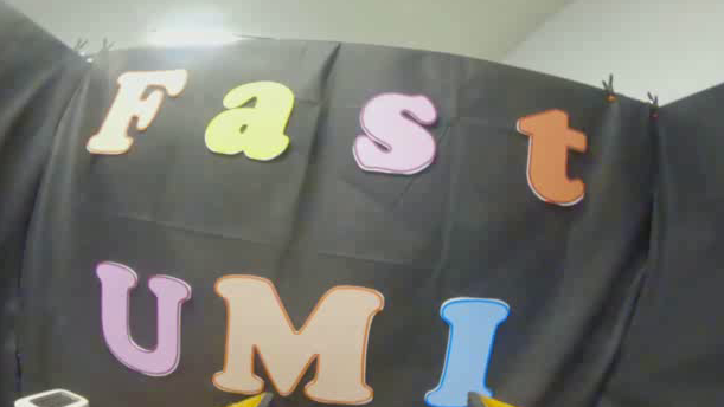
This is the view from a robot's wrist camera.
Input: Straight-line distance, point (129, 361) to point (687, 346) in mm? Return JSON.
Output: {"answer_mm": 1324}
Input: Check which of point (356, 169) and point (517, 55) is farther from the camera. Return JSON.
Output: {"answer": "point (517, 55)"}
Input: Can you tell how far point (687, 346) is from the camera in mm? Return JSON.
Output: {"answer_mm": 545}
Input: how far is it point (116, 402) to point (565, 85)
[mm] Return JSON.
Output: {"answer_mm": 1589}
Input: Tell me if point (565, 85) is farther away than point (129, 361). Return JSON.
Output: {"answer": true}
